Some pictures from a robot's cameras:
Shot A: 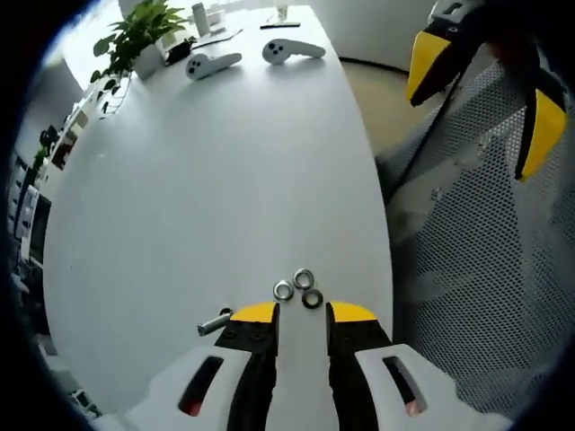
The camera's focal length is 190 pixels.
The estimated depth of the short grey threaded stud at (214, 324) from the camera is 12.0 centimetres.
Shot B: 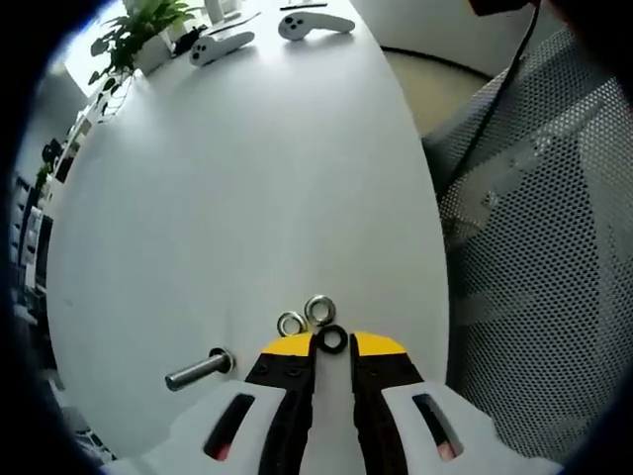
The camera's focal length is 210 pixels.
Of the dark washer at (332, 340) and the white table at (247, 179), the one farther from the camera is the white table.
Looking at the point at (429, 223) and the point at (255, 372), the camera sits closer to the point at (255, 372).
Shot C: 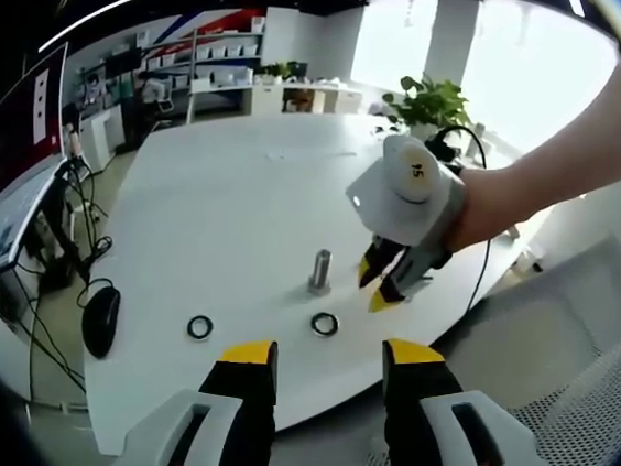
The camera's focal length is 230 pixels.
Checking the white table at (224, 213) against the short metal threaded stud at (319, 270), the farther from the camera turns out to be the white table.
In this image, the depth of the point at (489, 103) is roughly 169.1 centimetres.
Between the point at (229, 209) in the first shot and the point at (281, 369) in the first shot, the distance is 17.1 centimetres.
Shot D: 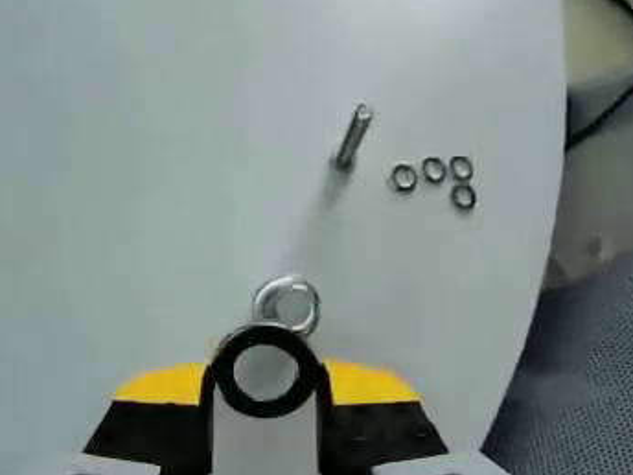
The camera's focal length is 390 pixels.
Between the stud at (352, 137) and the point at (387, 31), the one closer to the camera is the stud at (352, 137).
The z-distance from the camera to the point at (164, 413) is 7.6 centimetres.
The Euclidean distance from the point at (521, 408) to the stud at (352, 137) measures 20.9 centimetres.
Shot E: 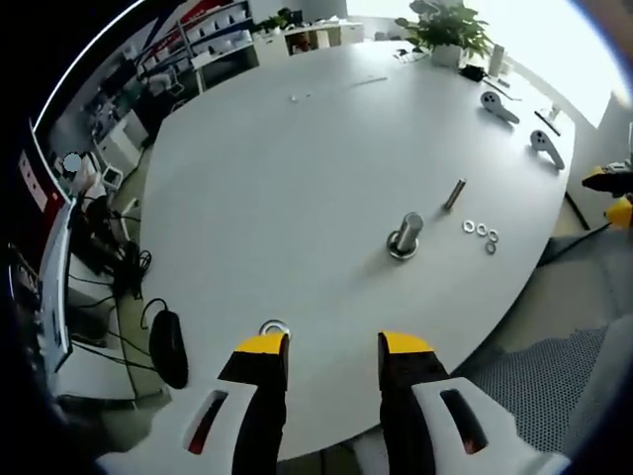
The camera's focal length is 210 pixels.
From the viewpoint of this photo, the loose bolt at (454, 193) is 21.7 centimetres away.
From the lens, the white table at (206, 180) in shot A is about 20.4 centimetres away.
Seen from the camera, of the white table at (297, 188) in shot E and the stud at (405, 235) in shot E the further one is the white table.
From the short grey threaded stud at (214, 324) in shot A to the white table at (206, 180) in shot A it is 16.0 centimetres.
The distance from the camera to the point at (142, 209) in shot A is 19.5 centimetres.
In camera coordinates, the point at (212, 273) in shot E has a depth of 24.6 centimetres.
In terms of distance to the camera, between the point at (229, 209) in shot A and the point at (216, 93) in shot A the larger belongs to the point at (216, 93) in shot A.
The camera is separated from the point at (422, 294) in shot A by 15.2 centimetres.
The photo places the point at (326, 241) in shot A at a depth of 17.8 centimetres.
